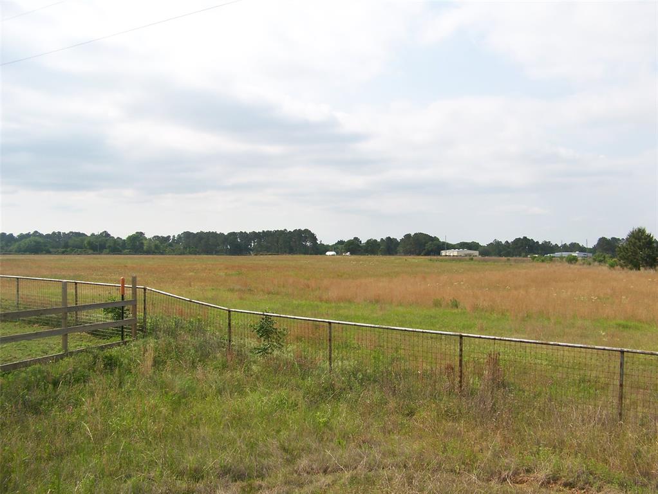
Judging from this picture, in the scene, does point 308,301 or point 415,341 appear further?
point 308,301

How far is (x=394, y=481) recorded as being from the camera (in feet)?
14.5

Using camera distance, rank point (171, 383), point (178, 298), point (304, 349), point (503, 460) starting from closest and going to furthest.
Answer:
point (503, 460) < point (171, 383) < point (304, 349) < point (178, 298)

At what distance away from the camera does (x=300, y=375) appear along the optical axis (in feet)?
26.0

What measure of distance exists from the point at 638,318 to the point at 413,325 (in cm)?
803

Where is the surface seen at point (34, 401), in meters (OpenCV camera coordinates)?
(-4.24, 2.23, 6.72)

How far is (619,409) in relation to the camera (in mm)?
6145

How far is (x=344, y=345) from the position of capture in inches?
425

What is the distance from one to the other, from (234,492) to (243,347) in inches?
198

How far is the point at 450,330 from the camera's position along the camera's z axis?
14.6m

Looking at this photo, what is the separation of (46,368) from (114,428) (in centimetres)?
292

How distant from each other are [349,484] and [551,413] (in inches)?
129

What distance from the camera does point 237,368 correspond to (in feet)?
27.4

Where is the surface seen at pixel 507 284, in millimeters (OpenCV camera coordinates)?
(11636, 2453, 30422)

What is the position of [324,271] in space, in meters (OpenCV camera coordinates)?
(-0.46, 2.64, 51.16)

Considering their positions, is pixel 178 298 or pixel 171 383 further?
pixel 178 298

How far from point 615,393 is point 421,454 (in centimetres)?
494

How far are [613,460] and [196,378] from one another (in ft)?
19.2

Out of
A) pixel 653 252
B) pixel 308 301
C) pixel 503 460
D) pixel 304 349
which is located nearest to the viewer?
pixel 503 460

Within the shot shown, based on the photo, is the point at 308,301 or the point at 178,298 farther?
the point at 308,301

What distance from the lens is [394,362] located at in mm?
8398

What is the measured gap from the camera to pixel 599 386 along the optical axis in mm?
8516

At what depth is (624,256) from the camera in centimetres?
5559
